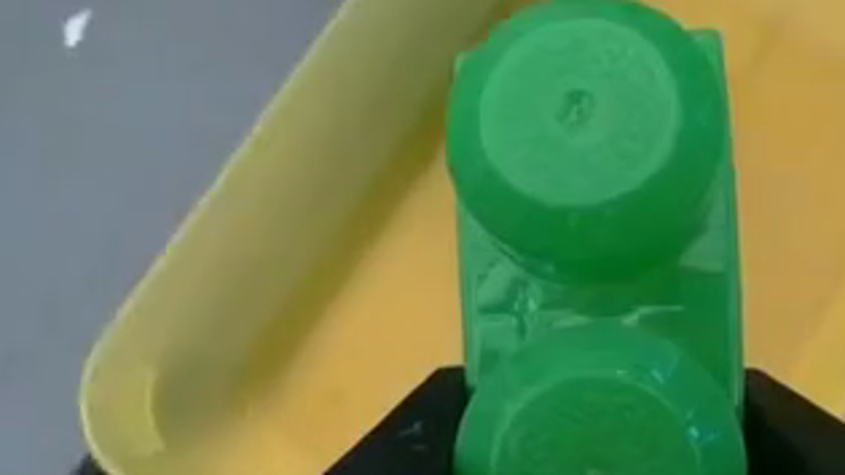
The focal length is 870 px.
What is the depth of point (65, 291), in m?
1.05
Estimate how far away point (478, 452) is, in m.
0.08
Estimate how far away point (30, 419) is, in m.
1.04
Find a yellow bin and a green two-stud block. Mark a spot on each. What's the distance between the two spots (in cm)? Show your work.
Yellow bin: at (323, 320), depth ~ 22.4 cm
Green two-stud block: at (586, 296), depth ~ 9.4 cm
Difference in the image plane ~ 5.8 cm
Depth difference = 22.4 - 9.4 = 13.0 cm
Total distance = sqrt(difference in the image plane**2 + depth difference**2) = sqrt(5.8**2 + 13.0**2) = 14.2 cm
